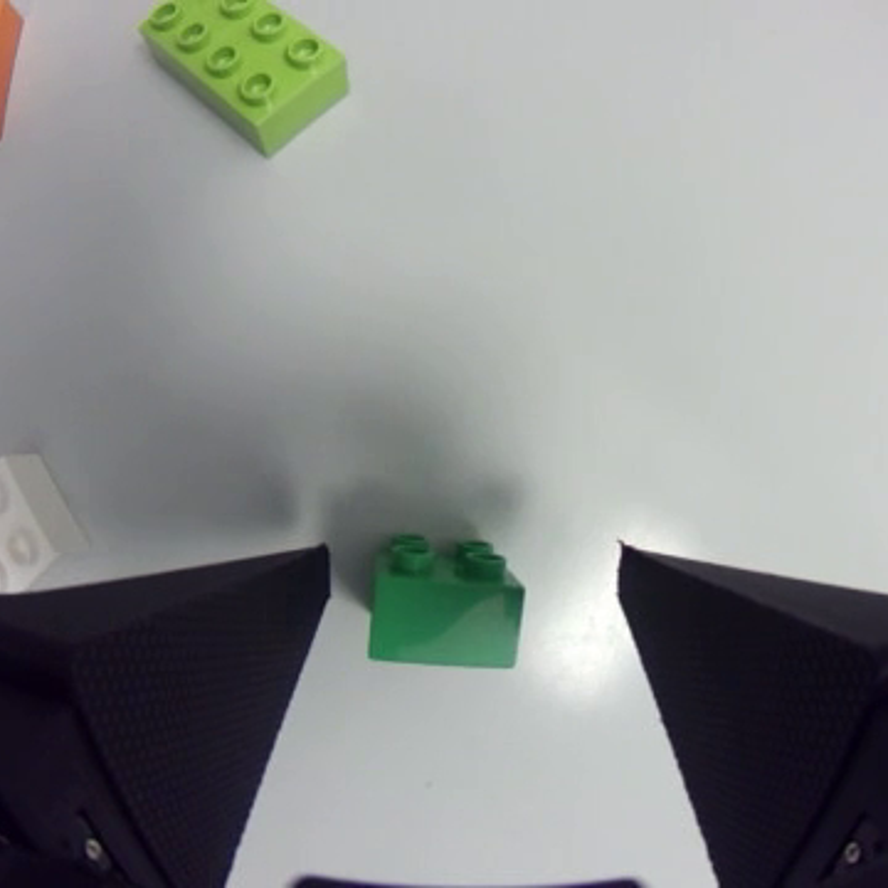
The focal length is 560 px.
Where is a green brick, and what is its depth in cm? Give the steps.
Position in the image: (445, 595)
Opposite edges: (372, 596), (522, 608)
Apparent span = √((522 − 372)² + (608 − 596)²) = 150 px
Actual span ≈ 3.2 cm
Depth = focal length × actual span ÷ apparent span = 560 × 3.2 ÷ 150 = 11.9 cm
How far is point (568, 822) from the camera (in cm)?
14.6
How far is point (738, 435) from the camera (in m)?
0.157
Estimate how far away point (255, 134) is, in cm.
12.6
